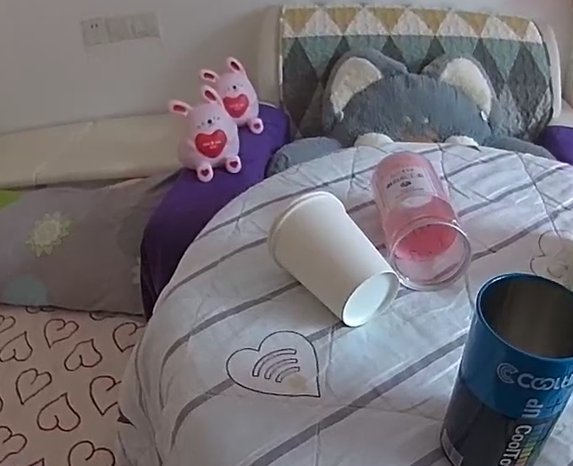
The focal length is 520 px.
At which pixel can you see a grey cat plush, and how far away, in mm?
(405, 108), 1079 mm

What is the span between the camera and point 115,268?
3.463ft

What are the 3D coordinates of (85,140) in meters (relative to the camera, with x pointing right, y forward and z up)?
(-0.597, 1.485, 0.297)

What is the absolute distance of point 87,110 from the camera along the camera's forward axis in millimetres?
1606

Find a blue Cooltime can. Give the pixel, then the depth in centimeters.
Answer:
[520, 379], 21.8 centimeters

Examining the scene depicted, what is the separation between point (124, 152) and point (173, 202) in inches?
22.42

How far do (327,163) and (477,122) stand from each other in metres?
0.612

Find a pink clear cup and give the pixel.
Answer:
(418,222)

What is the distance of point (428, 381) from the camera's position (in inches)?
13.10

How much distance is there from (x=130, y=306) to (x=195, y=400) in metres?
0.766

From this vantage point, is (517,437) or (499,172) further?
(499,172)

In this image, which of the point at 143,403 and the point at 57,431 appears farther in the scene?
the point at 57,431

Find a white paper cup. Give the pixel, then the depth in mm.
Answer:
[333,257], 377 mm

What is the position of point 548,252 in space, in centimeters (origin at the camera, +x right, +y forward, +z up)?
(24.9, 45.4, -1.0)

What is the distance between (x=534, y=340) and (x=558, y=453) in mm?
83

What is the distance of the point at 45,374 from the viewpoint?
3.063ft

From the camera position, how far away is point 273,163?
1.060m

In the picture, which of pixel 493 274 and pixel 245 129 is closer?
pixel 493 274

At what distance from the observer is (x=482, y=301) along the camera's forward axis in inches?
9.80

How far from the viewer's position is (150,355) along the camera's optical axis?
0.409 metres

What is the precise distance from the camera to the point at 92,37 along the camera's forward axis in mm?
1465
